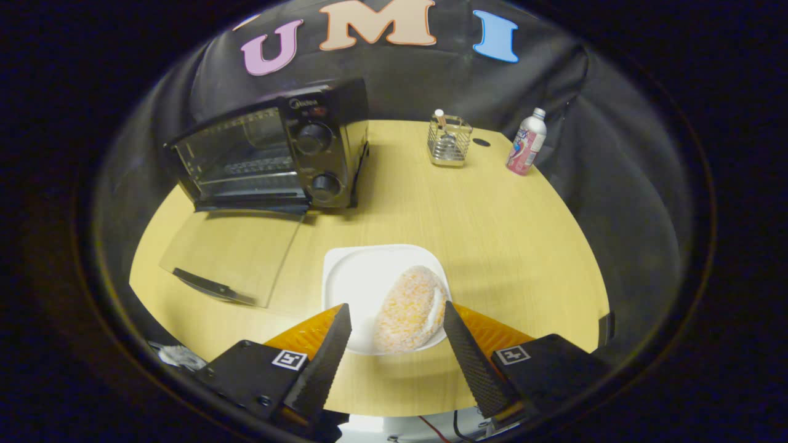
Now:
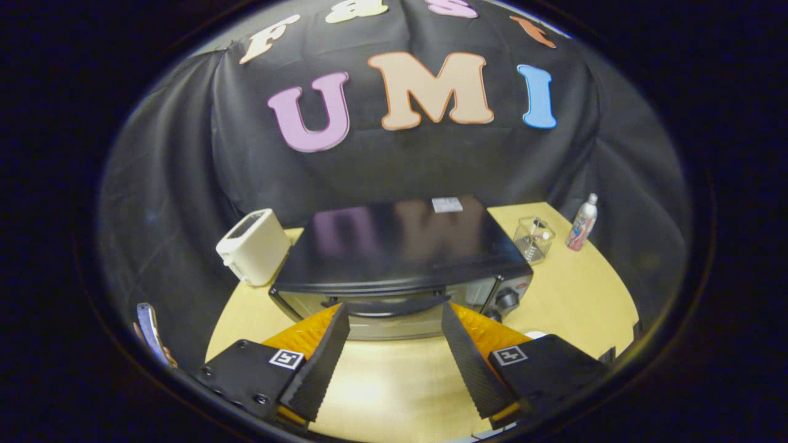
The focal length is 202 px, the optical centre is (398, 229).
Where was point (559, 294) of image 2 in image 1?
[467, 205]
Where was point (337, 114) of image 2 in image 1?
[288, 46]
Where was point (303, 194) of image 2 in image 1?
hidden
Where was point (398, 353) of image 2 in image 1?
[243, 225]
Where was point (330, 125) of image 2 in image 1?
[281, 53]
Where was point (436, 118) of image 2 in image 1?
[371, 40]
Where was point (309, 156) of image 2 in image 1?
[262, 79]
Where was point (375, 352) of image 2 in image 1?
[229, 223]
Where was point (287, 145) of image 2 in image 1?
[247, 72]
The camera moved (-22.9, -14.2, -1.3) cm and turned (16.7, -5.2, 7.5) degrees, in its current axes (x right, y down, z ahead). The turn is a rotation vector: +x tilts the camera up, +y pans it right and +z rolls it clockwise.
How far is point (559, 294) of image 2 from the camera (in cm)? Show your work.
Match in image 1: (467, 205)
Lens distortion: too large to triangulate
Depth by eye ≈ 33.4 cm
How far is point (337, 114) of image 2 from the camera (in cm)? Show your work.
Match in image 1: (288, 46)
Lens distortion: too large to triangulate
Depth by eye ≈ 49.9 cm
